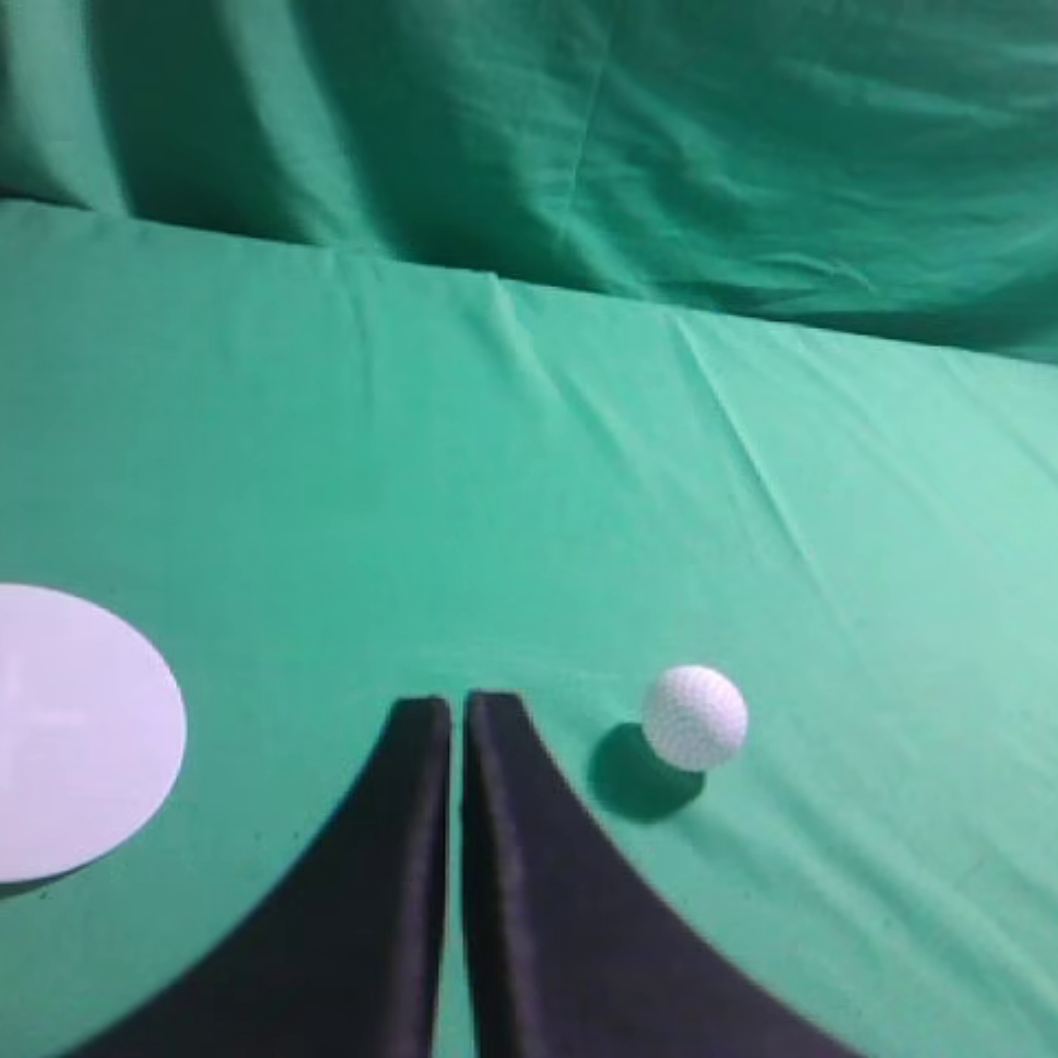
1. Quick one: is the ball at (697, 715) under 3 inches wide? True or false?
true
